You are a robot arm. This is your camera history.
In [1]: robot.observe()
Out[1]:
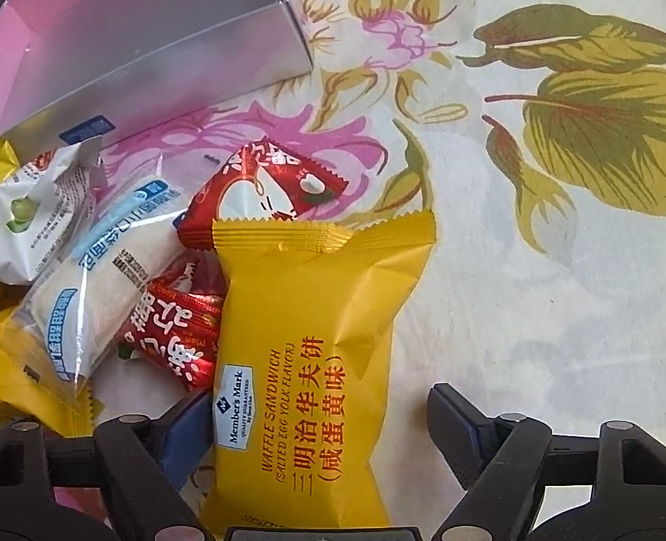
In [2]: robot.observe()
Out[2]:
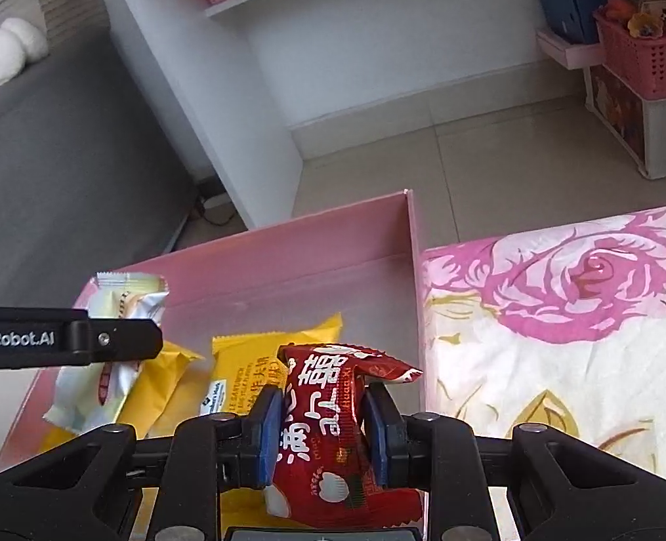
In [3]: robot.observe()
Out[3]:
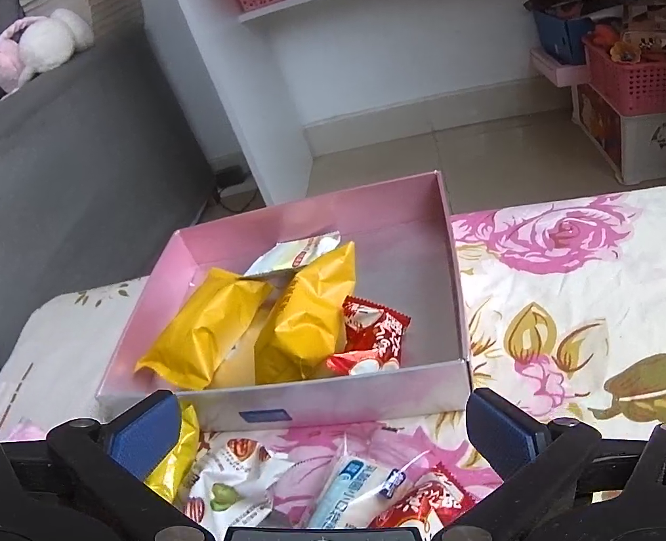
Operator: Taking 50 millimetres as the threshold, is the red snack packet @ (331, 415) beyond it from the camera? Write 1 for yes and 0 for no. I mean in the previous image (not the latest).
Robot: 1
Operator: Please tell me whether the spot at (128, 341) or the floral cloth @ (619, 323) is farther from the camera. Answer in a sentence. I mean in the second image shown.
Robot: Seen from the camera, of the spot at (128, 341) and the floral cloth @ (619, 323) the further one is the floral cloth @ (619, 323).
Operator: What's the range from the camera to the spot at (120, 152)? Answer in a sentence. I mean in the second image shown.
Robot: From the lens, the spot at (120, 152) is about 868 millimetres away.
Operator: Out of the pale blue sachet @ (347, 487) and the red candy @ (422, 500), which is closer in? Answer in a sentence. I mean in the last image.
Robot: Looking at the pale blue sachet @ (347, 487) and the red candy @ (422, 500), what sits nearer the lens is the red candy.
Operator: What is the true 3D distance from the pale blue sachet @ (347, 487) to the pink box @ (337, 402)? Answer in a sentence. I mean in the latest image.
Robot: The pale blue sachet @ (347, 487) and the pink box @ (337, 402) sit about 54 millimetres from each other.
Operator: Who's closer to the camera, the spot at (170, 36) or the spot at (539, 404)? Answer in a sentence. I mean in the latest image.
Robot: Of the spot at (170, 36) and the spot at (539, 404), the shallower in depth is the spot at (539, 404).
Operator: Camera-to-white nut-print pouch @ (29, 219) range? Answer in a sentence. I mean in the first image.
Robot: From the lens, the white nut-print pouch @ (29, 219) is about 171 millimetres away.
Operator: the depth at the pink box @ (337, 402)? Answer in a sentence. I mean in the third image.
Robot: The distance between the lens and the pink box @ (337, 402) is 270 millimetres.
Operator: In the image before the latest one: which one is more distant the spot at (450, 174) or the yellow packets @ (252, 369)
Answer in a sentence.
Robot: Of the spot at (450, 174) and the yellow packets @ (252, 369), the one farther from the camera is the spot at (450, 174).
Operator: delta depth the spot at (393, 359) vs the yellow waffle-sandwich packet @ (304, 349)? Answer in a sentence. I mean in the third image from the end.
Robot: Measured from the camera, the spot at (393, 359) sits behind the yellow waffle-sandwich packet @ (304, 349) by 41 millimetres.
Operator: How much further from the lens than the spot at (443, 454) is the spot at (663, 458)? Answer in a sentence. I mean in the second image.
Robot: Depth-wise, the spot at (663, 458) exceeds the spot at (443, 454) by 74 millimetres.
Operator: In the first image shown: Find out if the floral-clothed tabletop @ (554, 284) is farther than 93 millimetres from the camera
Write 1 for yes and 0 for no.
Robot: 1
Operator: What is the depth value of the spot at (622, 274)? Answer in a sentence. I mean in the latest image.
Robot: Looking through the camera, the spot at (622, 274) is about 303 millimetres away.
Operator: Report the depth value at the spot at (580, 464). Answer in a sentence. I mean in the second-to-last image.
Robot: The distance from the camera to the spot at (580, 464) is 74 millimetres.
